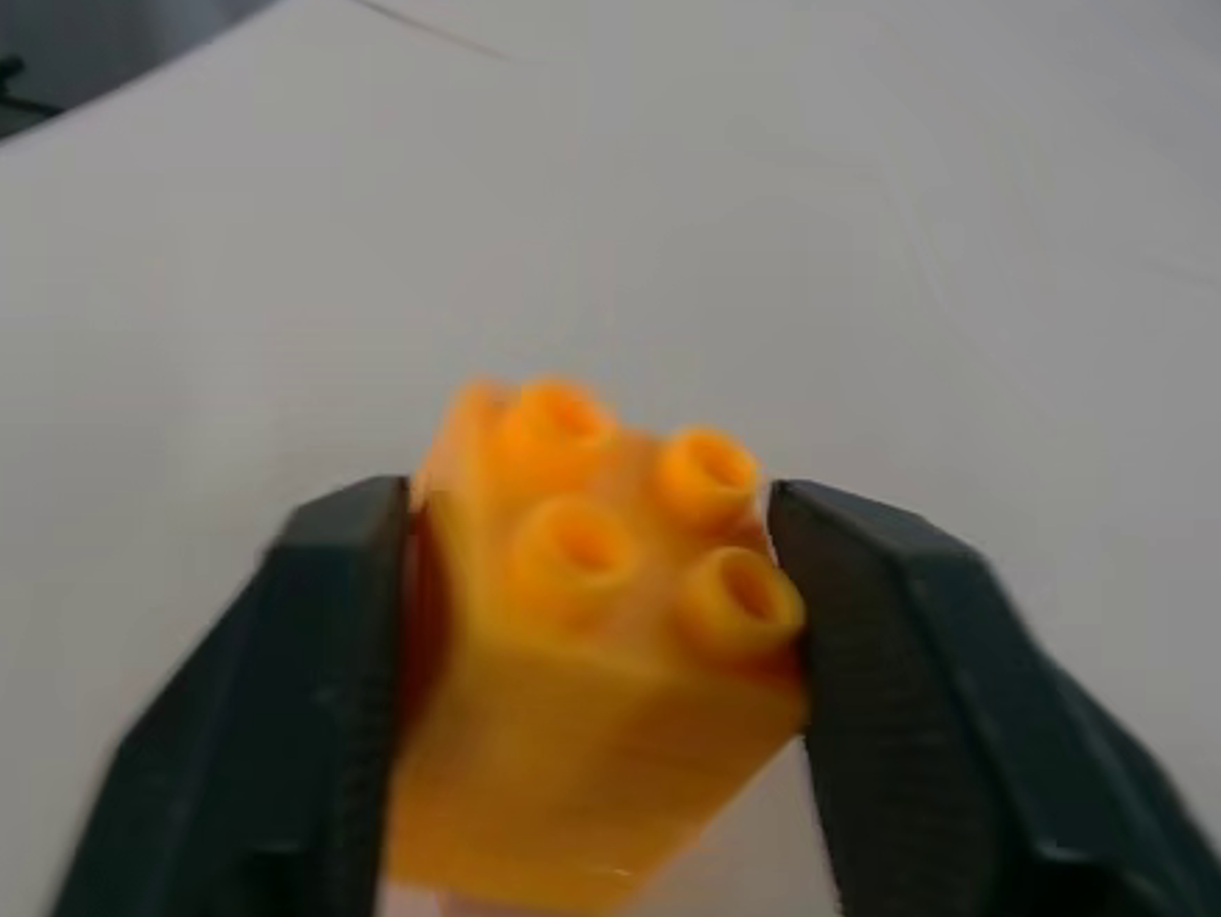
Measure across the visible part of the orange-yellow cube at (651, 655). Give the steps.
Physical span ≈ 2.9 cm
Edge pixels: (440, 638), (798, 668)
Span in the image = √((798 - 440)² + (668 - 638)²) = 359 px
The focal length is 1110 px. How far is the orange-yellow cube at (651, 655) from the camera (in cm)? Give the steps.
Distance = focal length × physical span / span in the image = 1110 × 2.9 / 359 = 9.0 cm
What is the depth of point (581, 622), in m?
0.09
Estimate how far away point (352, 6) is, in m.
0.30
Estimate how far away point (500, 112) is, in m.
0.25
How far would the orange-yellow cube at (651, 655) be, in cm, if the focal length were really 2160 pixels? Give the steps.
Distance = focal length × physical span / span in the image = 2160 × 2.9 / 359 = 17.4 cm
